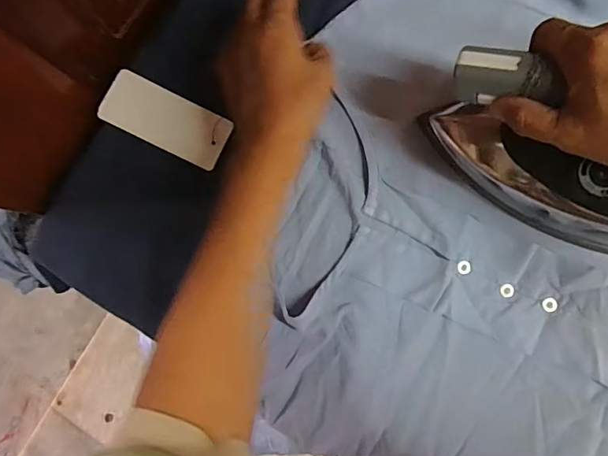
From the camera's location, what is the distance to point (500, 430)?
1.140 feet

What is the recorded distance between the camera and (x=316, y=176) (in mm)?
387

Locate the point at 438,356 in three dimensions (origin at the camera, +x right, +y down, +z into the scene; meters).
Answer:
(0.104, 0.099, 0.358)

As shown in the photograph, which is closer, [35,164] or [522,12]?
[522,12]

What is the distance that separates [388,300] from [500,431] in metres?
0.127

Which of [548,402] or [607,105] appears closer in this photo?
[607,105]

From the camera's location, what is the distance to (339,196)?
15.12 inches

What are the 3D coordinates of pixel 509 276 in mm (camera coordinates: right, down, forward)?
(159, 37, 356)

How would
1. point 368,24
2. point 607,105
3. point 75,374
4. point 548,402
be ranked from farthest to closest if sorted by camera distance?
point 75,374, point 368,24, point 548,402, point 607,105

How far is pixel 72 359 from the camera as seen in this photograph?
1302 mm

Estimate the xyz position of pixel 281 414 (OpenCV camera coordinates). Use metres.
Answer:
(-0.017, 0.147, 0.370)

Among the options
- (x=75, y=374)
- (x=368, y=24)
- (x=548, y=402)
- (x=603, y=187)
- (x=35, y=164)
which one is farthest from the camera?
(x=75, y=374)

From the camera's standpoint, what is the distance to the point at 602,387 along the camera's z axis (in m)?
0.339

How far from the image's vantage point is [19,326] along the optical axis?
135.5cm

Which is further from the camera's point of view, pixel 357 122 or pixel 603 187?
pixel 357 122

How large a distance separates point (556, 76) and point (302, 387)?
277mm

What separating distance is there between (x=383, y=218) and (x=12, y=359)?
4.580 ft

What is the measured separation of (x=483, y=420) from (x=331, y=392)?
0.383 ft

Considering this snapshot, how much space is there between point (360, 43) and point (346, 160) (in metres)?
0.101

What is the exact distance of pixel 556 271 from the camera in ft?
1.153

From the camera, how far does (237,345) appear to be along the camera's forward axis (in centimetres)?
28.5

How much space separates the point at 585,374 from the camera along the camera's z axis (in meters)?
0.339

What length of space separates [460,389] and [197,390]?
204mm
